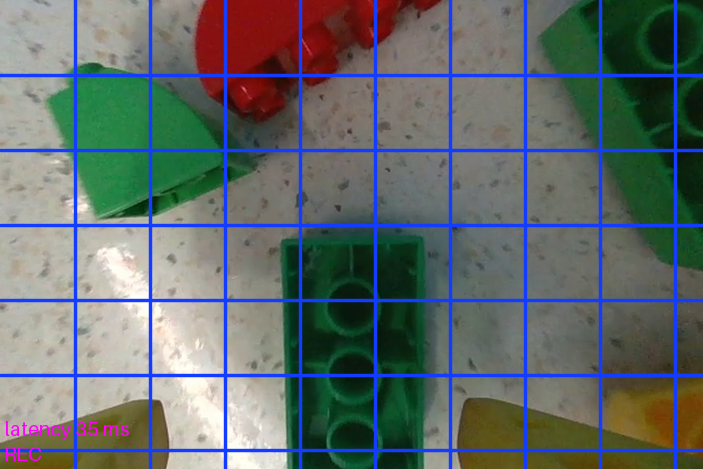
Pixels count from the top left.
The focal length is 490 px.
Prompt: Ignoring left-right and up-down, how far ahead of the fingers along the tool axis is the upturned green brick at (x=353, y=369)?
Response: Roughly 26 millimetres.

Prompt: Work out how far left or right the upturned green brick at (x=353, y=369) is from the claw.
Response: 10 millimetres to the right.

